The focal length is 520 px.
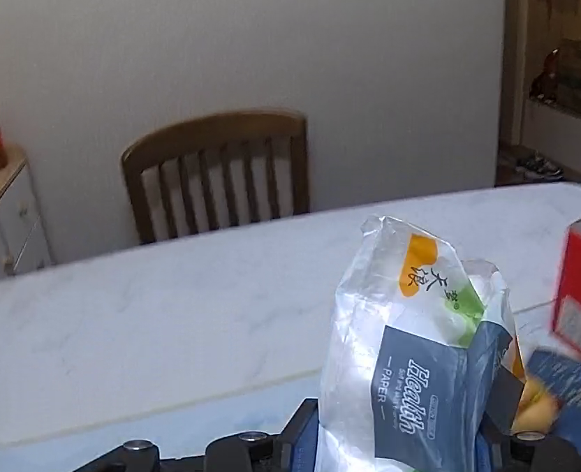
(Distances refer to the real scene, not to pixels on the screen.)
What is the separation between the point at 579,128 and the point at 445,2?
1.772 meters

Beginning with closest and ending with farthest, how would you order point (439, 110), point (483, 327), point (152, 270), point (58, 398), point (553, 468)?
point (553, 468) < point (483, 327) < point (58, 398) < point (152, 270) < point (439, 110)

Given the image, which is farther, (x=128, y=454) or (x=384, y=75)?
(x=384, y=75)

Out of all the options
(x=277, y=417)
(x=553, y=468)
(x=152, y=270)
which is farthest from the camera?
(x=152, y=270)

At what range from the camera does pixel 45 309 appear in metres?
0.558

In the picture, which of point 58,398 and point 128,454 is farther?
point 58,398

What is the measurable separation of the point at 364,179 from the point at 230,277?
88.1cm

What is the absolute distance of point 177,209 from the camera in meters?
1.234

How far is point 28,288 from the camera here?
23.97 inches

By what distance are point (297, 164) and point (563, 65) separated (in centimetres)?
215.0

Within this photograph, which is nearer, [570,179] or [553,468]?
[553,468]

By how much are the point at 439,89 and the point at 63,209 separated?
1023 mm

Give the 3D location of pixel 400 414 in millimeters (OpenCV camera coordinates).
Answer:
(26, 44, 121)

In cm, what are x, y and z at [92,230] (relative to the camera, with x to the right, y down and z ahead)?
(-50.5, -2.1, 126.2)

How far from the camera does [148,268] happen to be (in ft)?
2.020

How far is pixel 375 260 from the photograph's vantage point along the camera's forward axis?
5.94 inches

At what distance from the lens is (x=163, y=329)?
50.3cm

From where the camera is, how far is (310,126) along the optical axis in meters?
1.299

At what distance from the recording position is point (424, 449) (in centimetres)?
11.6

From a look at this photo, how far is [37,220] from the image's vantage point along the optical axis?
1.157m

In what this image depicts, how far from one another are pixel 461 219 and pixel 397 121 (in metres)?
0.751

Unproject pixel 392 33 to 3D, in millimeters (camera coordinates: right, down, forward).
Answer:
(241, -519, 1247)

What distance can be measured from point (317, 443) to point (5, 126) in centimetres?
123.7
